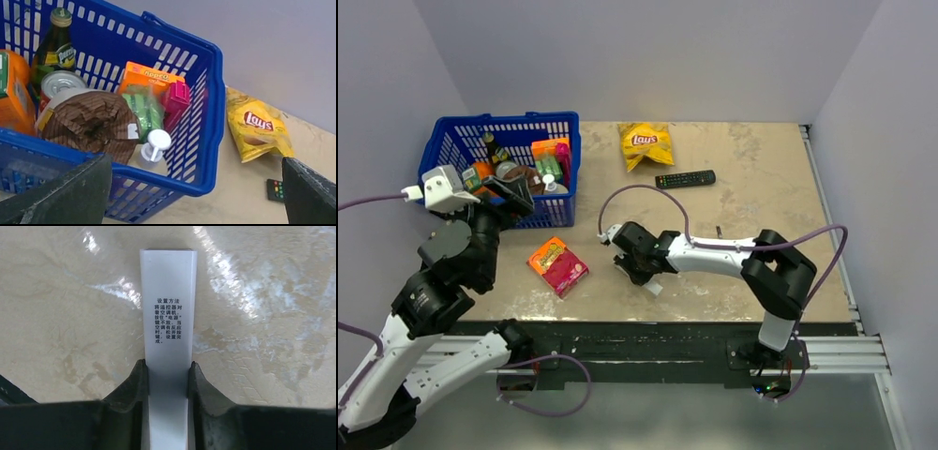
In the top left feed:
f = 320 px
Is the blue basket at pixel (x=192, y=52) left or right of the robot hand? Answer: left
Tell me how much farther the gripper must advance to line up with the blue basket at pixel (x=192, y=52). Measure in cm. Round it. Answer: 36 cm
